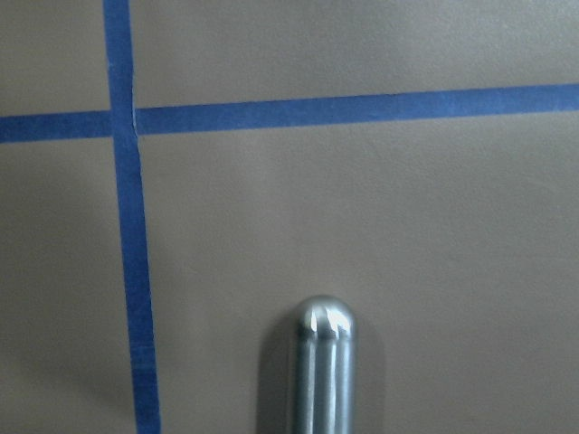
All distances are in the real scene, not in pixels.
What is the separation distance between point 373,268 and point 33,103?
0.464 feet

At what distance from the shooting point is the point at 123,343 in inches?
6.36

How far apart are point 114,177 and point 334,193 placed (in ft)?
0.271

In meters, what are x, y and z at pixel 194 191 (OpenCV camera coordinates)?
(-0.036, -0.011, 0.158)

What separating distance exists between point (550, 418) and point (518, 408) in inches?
0.51

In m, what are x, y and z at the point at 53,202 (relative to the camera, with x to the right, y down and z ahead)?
(-0.089, -0.006, 0.159)

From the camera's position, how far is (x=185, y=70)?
0.508 ft

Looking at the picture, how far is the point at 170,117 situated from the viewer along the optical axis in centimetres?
15.6

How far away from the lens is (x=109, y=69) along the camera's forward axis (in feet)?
0.509

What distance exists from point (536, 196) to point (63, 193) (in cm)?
17.7

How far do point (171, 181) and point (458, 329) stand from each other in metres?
0.122

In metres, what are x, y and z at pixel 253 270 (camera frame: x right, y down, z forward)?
(-0.014, 0.019, 0.159)

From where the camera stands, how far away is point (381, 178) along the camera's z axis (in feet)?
0.513

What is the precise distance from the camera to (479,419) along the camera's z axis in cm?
16.1

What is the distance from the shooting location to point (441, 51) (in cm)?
15.3

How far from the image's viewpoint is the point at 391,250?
0.158 meters

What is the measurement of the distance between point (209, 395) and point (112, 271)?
60mm

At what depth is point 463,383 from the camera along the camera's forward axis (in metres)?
0.161
